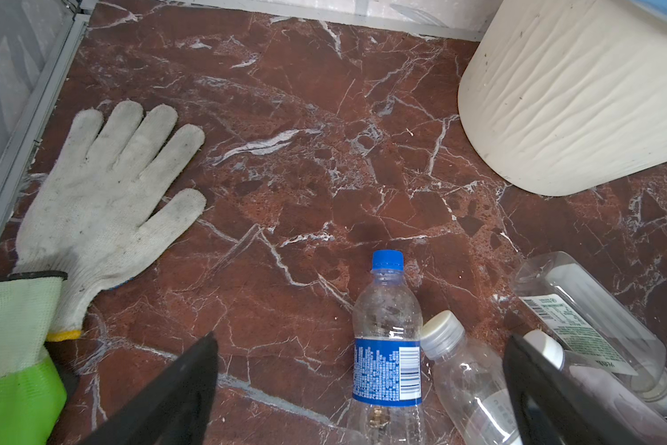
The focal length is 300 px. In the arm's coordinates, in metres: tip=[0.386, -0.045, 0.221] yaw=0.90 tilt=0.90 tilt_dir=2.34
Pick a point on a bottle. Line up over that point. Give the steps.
Bottle: pixel (383, 415)
Spot straight below the gripper: (323, 337)
Gap right in the picture ≈ 0.045 m
Gap up in the picture ≈ -0.049 m
Picture right, in the arm's axes = (cos(yaw), sin(yaw)) = (cos(0.90), sin(0.90)) = (0.622, 0.783)
Picture up, in the arm's axes = (-sin(yaw), cos(yaw)) = (-0.783, 0.622)
Move = gap right · picture right + gap up · picture up = 0.045 · (0.622, 0.783) + (-0.049) · (-0.783, 0.622) = (0.066, 0.005) m
New position = tip + move = (0.386, -0.045) + (0.066, 0.005) = (0.452, -0.040) m
Length of the move = √(0.066² + 0.005²) = 0.066 m
Lined up already (within 0.02 m)? 0.066 ≥ 0.02, so no
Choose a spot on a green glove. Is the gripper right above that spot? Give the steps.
Green glove: pixel (4, 345)
Spot straight below the gripper: (323, 337)
Gap right in the picture ≈ -0.241 m
Gap up in the picture ≈ -0.001 m
Picture right, in the arm's axes = (cos(yaw), sin(yaw)) = (cos(0.90), sin(0.90)) = (0.622, 0.783)
Picture up, in the arm's axes = (-sin(yaw), cos(yaw)) = (-0.783, 0.622)
Move = gap right · picture right + gap up · picture up = -0.241 · (0.622, 0.783) + (-0.001) · (-0.783, 0.622) = (-0.149, -0.189) m
New position = tip + move = (0.386, -0.045) + (-0.149, -0.189) = (0.237, -0.234) m
Length of the move = √((-0.149)² + (-0.189)²) = 0.241 m
Lined up (within 0.02 m)? 0.241 ≥ 0.02, so no
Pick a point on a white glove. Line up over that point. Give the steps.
White glove: pixel (87, 232)
Spot straight below the gripper: (323, 337)
Gap right in the picture ≈ -0.218 m
Gap up in the picture ≈ 0.083 m
Picture right, in the arm's axes = (cos(yaw), sin(yaw)) = (cos(0.90), sin(0.90)) = (0.622, 0.783)
Picture up, in the arm's axes = (-sin(yaw), cos(yaw)) = (-0.783, 0.622)
Move = gap right · picture right + gap up · picture up = -0.218 · (0.622, 0.783) + 0.083 · (-0.783, 0.622) = (-0.201, -0.119) m
New position = tip + move = (0.386, -0.045) + (-0.201, -0.119) = (0.185, -0.164) m
Length of the move = √((-0.201)² + (-0.119)²) = 0.234 m
Lined up already (within 0.02 m)? 0.234 ≥ 0.02, so no
